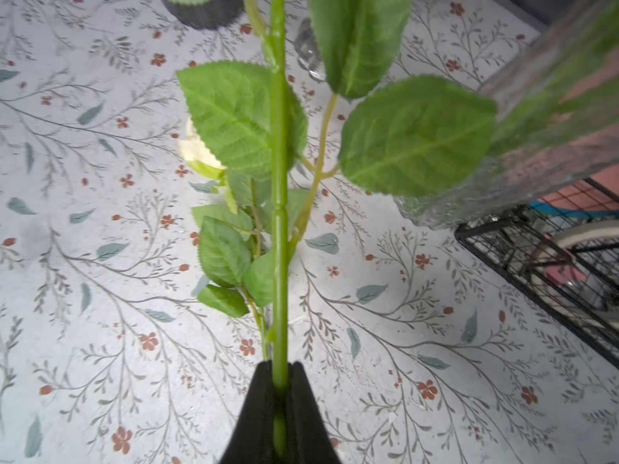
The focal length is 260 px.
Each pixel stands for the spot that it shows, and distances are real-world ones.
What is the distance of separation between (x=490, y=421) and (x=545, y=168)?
21.3 cm

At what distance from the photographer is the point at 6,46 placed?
253 mm

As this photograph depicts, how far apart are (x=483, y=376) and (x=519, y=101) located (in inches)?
8.65

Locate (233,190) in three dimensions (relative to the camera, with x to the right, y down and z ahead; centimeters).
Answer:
(-6.8, -3.4, 22.2)

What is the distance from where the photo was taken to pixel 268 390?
0.076 metres

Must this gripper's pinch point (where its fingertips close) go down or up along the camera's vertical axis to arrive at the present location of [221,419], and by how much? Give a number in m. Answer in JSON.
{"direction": "down", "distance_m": 0.100}

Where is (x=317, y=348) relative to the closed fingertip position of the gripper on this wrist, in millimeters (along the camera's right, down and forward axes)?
(15, 49, 143)

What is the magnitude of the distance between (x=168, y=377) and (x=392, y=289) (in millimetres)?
216

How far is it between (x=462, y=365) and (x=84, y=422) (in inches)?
13.08

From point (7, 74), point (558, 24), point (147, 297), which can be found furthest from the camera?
point (7, 74)

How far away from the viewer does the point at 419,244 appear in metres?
0.269

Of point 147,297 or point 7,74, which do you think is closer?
point 147,297

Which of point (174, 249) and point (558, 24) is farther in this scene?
point (174, 249)

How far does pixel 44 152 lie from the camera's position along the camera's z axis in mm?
238

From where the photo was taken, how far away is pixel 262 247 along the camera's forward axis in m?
0.241

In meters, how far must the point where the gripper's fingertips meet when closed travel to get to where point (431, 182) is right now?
0.078

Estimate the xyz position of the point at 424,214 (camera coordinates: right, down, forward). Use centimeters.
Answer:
(10.1, -1.5, 24.6)

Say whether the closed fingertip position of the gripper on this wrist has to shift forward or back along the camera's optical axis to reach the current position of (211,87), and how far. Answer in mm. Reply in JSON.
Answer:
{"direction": "back", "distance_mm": 18}

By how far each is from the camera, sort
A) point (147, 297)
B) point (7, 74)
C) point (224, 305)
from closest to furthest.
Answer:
point (224, 305)
point (147, 297)
point (7, 74)

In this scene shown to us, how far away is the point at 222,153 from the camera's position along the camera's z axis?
83 mm

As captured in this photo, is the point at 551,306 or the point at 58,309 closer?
the point at 58,309

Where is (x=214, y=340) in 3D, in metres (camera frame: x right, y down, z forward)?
(-0.087, 0.091, 0.228)

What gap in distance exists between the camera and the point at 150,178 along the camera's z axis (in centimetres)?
24.7

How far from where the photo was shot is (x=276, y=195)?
7.8cm

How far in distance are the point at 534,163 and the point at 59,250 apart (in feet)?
1.201

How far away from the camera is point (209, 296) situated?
0.667 ft

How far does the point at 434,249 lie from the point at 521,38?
27.3 centimetres
